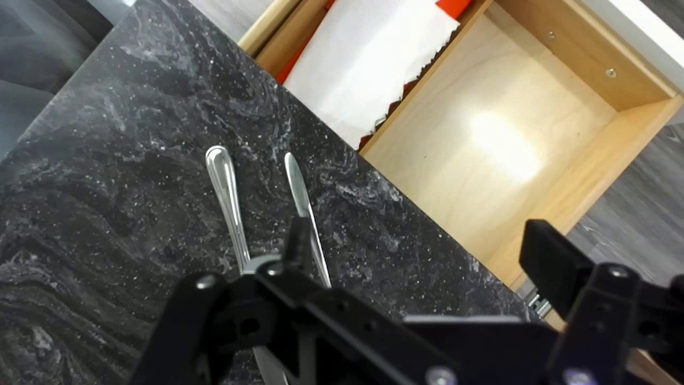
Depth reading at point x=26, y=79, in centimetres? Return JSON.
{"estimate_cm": 75.7}
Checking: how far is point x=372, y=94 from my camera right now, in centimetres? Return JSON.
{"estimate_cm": 45.8}
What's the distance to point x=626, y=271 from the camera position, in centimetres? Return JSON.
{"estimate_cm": 11.5}
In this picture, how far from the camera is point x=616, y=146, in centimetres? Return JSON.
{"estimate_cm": 42.2}
